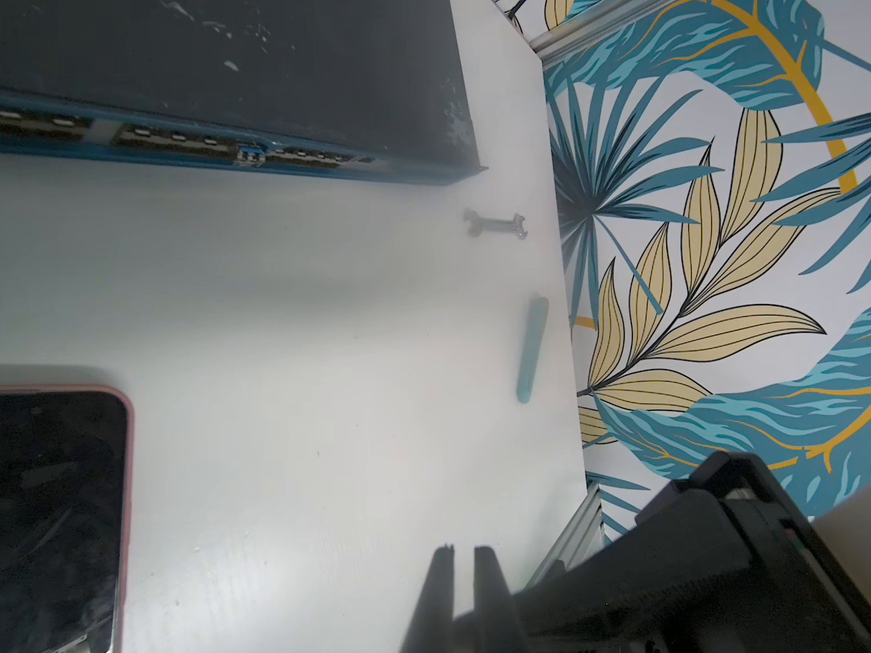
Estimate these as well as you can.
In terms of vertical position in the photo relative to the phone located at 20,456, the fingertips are further down.
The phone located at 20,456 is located 17.1 cm from the end effector's fingertips.
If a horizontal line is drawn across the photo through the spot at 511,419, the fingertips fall below it.
